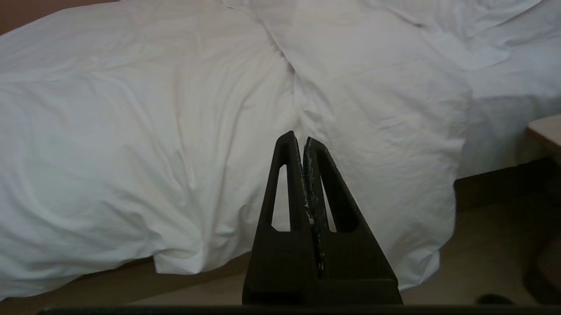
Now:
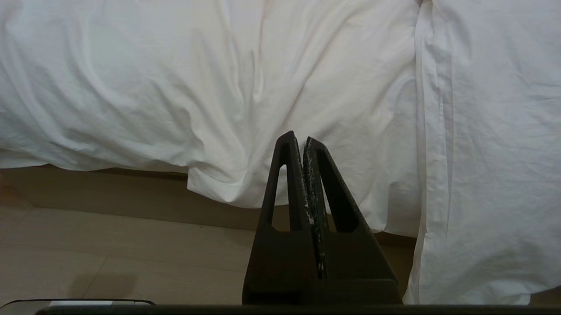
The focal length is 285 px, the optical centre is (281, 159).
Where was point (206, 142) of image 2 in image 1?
[162, 233]
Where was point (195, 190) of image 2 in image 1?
[165, 272]
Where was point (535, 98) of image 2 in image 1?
[382, 129]
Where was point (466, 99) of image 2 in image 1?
[341, 143]
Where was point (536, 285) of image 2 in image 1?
[434, 246]
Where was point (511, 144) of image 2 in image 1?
[379, 164]
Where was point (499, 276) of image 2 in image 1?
[410, 249]
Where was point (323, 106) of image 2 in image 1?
[245, 178]
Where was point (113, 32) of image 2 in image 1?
[50, 168]
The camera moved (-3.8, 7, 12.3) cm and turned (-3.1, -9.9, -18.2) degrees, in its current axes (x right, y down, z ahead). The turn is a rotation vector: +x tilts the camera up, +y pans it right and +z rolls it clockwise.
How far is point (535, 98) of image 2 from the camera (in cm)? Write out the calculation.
In image 1: (382, 129)
Lens distortion: small
With the camera's turn undone = (382, 129) rotated by (3.1, 9.9, 18.2) degrees = (449, 155)
Shift in x = 449 - 535 = -86 px
Pixels from centre = 449 - 281 = 168 px
Depth = (focal length * move right - pixels from centre * move ahead) / shift = (285 * (-3.8) - 168 * 12.3) / (-86) = (-1083 - 2066.4) / (-86) = -3149.4 / (-86) = 36.6 cm
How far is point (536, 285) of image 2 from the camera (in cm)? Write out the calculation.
In image 1: (434, 246)
Lens distortion: small
With the camera's turn undone = (434, 246) rotated by (3.1, 9.9, 18.2) degrees = (462, 293)
Shift in x = 462 - 536 = -74 px
Pixels from centre = 462 - 281 = 181 px
Depth = (focal length * move right - pixels from centre * move ahead) / shift = (285 * (-3.8) - 181 * 12.3) / (-74) = (-1083 - 2226.3) / (-74) = -3309.3 / (-74) = 44.7 cm
